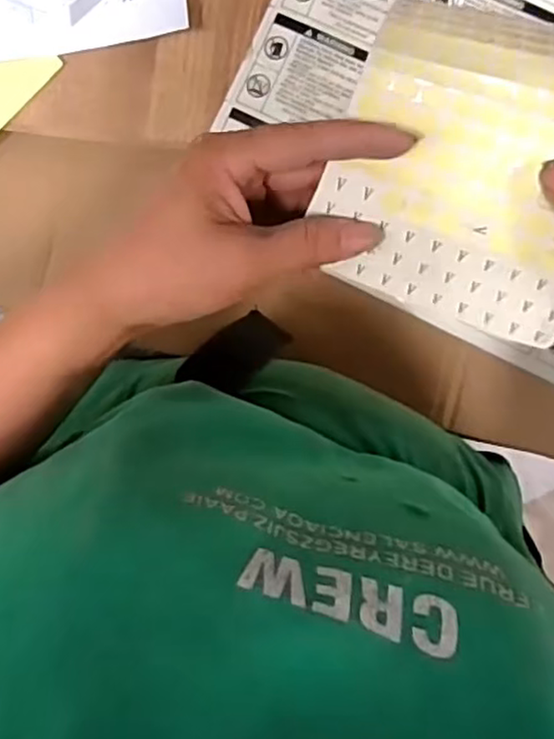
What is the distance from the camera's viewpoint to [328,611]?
0.743 feet

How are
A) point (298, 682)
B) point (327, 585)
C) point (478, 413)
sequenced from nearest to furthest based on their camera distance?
point (298, 682)
point (327, 585)
point (478, 413)

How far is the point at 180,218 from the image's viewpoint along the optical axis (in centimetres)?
26.2

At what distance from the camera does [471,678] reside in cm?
22.4

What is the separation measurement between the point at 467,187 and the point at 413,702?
0.184 meters

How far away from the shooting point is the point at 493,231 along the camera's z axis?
0.292m

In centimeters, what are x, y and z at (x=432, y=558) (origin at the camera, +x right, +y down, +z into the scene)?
(4.9, 5.8, 24.9)

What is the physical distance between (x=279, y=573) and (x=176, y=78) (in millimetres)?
330

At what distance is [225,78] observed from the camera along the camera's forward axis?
0.424 m

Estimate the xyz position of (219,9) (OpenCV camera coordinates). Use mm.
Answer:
(-38, -243, 412)

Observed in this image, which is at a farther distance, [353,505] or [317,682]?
[353,505]

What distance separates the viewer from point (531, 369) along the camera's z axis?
1.587 feet

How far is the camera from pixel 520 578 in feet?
0.831

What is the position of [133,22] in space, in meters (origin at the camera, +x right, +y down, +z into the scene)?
(-0.096, -0.233, 0.405)

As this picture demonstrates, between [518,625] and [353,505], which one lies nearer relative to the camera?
[518,625]

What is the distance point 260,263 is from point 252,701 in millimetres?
144

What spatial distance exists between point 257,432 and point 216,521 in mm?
71

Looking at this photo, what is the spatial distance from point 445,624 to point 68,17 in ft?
1.332

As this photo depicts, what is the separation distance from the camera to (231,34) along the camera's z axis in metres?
0.417

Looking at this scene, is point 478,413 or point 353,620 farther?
point 478,413

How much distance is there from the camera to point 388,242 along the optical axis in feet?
0.975

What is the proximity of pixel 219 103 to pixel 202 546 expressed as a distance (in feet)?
1.013

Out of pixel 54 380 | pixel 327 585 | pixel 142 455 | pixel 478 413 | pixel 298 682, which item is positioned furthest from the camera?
pixel 478 413
